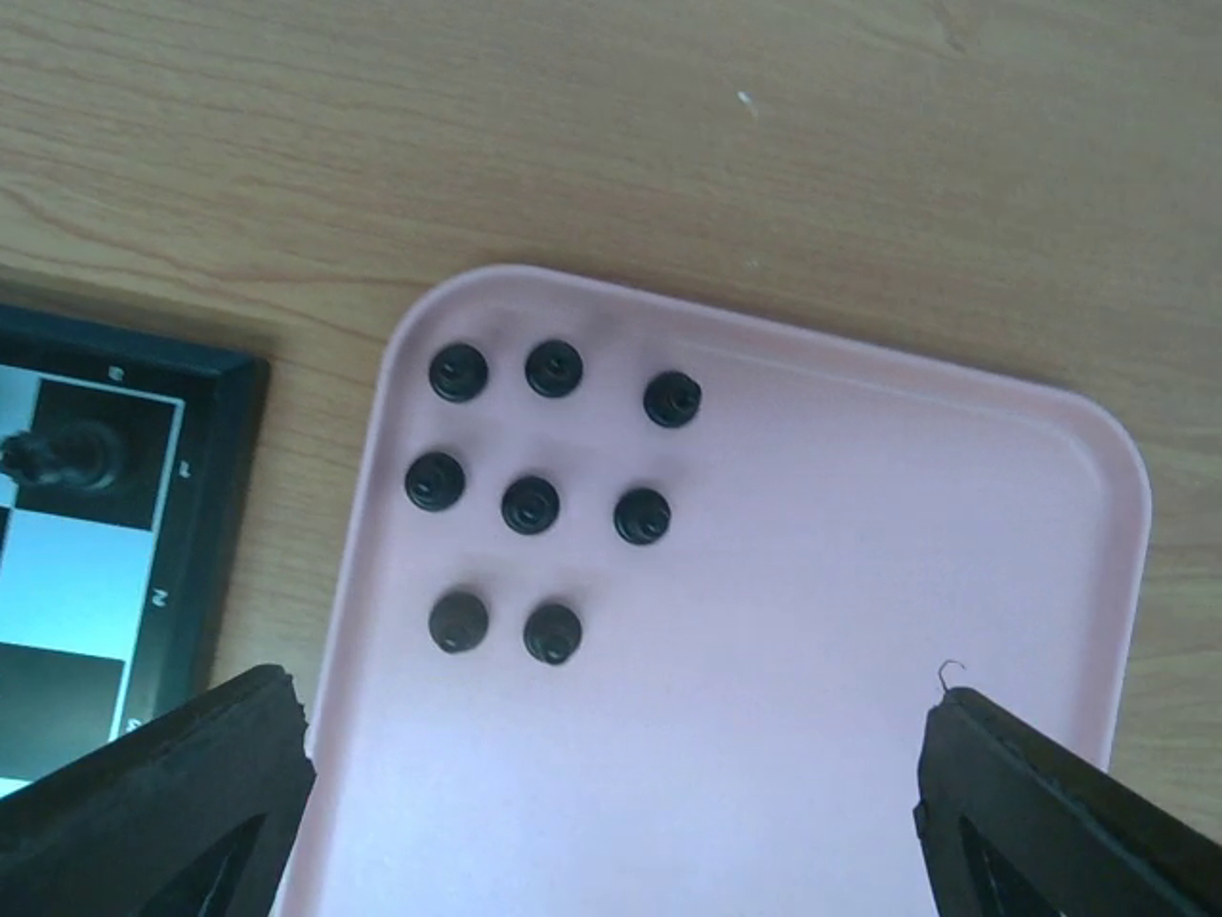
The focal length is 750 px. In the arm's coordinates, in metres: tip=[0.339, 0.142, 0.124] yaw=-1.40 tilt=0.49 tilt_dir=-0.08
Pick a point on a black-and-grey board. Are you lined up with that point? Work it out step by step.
Black-and-grey board: pixel (77, 574)
Where the gripper would land: (570, 590)
Offset right in the picture ≈ -0.118 m
Offset up in the picture ≈ 0.007 m
Picture right, in the arm's axes = (cos(yaw), sin(yaw)) = (cos(-1.40), sin(-1.40)) = (0.170, -0.985)
Picture up, in the arm's axes = (-sin(yaw), cos(yaw)) = (0.985, 0.170)
Move = offset right × picture right + offset up × picture up = -0.118 × (0.170, -0.985) + 0.007 × (0.985, 0.170) = (-0.013, 0.117) m
Target = tip + move = (0.339, 0.142) + (-0.013, 0.117) = (0.326, 0.259) m
Distance to move = √((-0.013)² + 0.117²) = 0.118 m
Lined up (within 0.02 m)? 0.118 ≥ 0.02, so no
